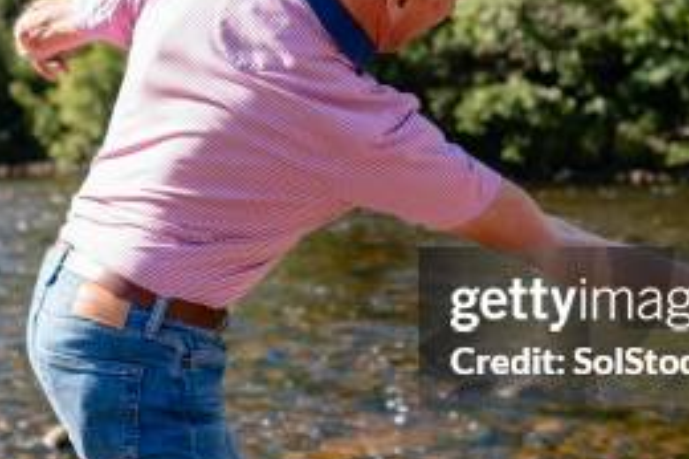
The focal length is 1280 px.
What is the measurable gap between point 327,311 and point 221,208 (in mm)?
9711

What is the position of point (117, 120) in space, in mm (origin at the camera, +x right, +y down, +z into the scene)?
(-473, -226, 2640)

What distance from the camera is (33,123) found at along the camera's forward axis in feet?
132

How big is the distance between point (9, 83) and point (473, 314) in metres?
38.7

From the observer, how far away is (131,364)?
2.54 meters

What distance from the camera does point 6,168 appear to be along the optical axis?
128ft

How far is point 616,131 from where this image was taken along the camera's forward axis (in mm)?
29133

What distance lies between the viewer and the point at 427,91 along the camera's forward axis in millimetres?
31431

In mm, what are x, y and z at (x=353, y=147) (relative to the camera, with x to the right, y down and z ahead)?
(17, -156, 2422)

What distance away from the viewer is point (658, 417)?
804cm

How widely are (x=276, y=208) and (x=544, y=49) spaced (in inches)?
1084

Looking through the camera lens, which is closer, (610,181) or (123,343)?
(123,343)

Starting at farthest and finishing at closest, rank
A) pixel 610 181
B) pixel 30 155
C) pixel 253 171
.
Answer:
pixel 30 155
pixel 610 181
pixel 253 171

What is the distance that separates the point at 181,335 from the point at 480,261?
163 centimetres

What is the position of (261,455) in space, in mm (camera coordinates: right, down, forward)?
(-484, 1289, 7436)

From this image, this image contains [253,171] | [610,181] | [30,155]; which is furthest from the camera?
[30,155]

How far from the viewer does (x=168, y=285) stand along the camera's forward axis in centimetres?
253

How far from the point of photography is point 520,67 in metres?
30.4

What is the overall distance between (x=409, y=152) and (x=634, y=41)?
85.0 feet

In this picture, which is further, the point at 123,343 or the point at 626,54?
the point at 626,54

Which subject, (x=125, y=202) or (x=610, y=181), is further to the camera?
(x=610, y=181)

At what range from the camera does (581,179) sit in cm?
2832

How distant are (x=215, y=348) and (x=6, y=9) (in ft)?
144
